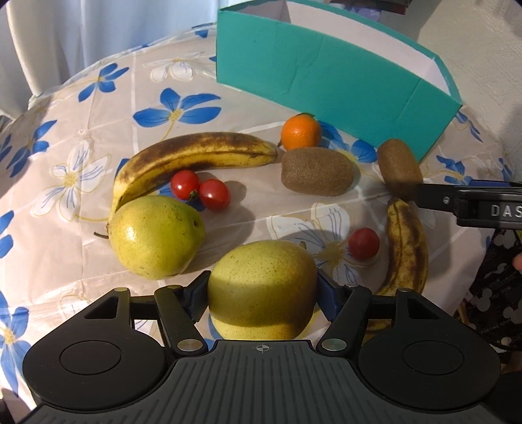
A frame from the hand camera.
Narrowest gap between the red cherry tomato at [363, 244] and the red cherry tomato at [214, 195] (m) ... 0.104 meters
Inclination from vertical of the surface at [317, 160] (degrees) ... 79°
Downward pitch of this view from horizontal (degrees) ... 61°
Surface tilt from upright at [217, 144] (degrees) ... 77°
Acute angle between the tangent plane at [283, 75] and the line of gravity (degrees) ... 1°
